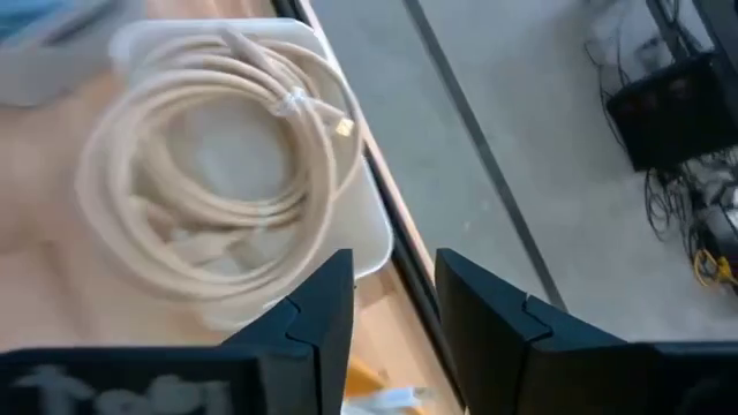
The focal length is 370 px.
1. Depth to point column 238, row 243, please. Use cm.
21.0 cm
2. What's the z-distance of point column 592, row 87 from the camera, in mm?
2186 mm
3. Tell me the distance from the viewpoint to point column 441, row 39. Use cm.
170.8 cm
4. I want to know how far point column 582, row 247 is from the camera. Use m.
1.844 m
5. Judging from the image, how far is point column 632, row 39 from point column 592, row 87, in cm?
68.6 cm
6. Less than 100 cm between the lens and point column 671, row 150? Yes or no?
No
